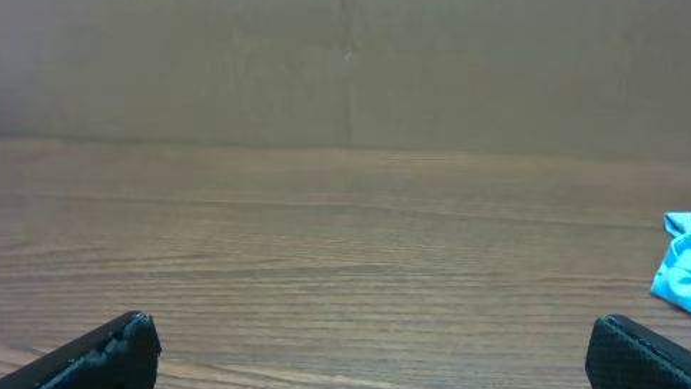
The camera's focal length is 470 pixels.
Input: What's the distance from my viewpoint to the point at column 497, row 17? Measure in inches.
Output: Looks like 21 inches.
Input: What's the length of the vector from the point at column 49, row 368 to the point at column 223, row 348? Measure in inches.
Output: I'd say 11 inches.
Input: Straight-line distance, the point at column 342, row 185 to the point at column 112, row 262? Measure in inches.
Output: Close to 10 inches.
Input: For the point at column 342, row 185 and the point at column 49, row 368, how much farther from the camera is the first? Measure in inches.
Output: It's 19 inches deeper.
